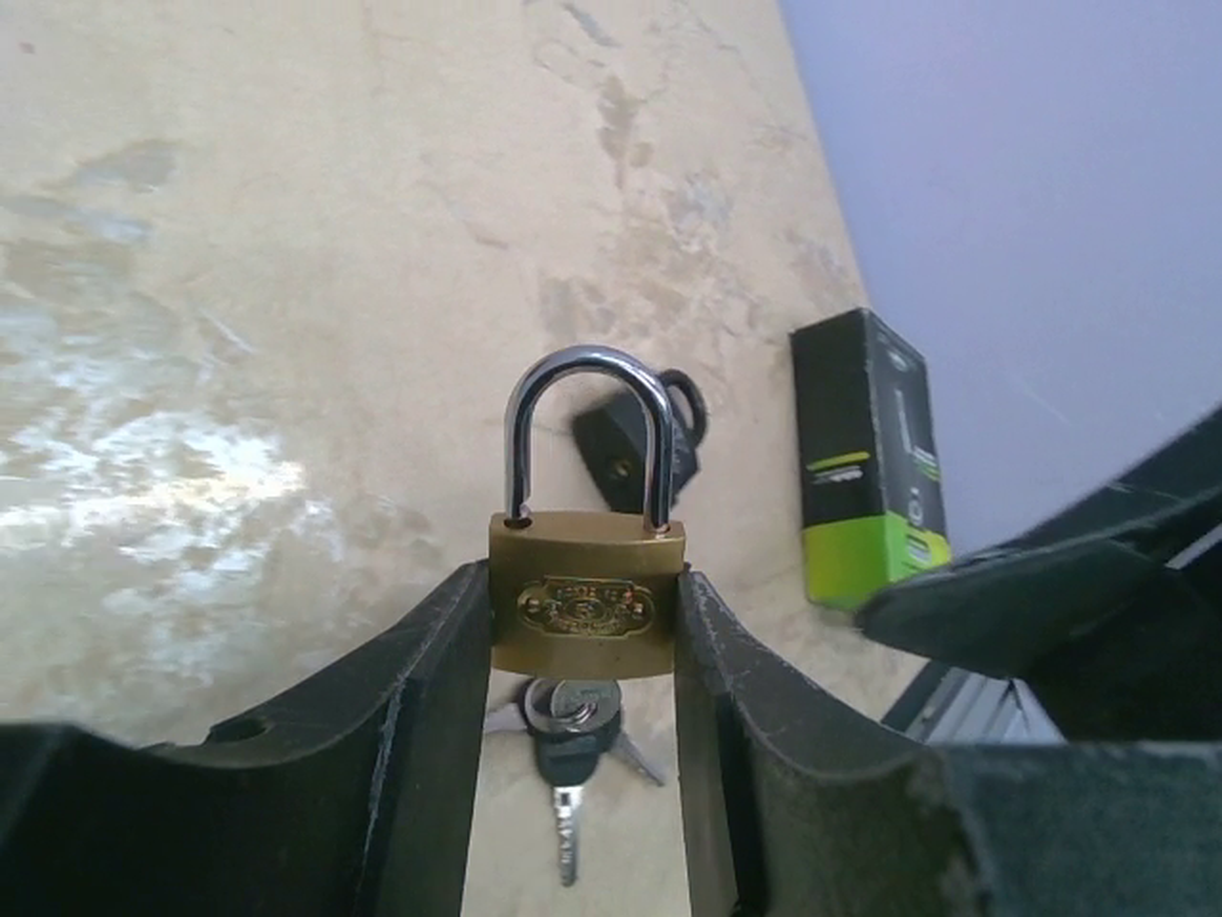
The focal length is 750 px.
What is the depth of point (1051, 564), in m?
0.174
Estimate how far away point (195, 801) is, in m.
0.043
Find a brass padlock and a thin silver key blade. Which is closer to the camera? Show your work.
Brass padlock: pixel (583, 583), depth ≈ 14.0 cm
Thin silver key blade: pixel (566, 797), depth ≈ 28.0 cm
Comparison: 14.0 < 28.0
Closer: brass padlock
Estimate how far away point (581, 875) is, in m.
0.278
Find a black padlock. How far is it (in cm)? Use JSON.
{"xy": [608, 430], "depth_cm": 31.4}
